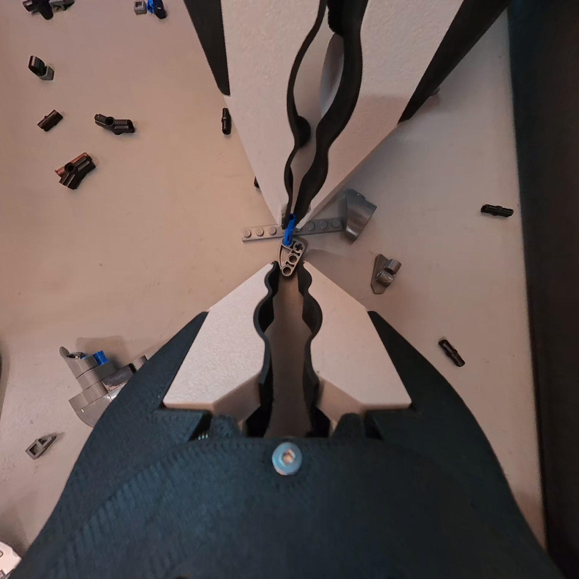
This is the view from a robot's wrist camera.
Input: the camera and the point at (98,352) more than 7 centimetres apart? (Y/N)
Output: Y
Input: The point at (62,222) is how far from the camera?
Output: 16.5 centimetres
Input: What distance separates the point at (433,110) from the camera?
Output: 16.4 centimetres
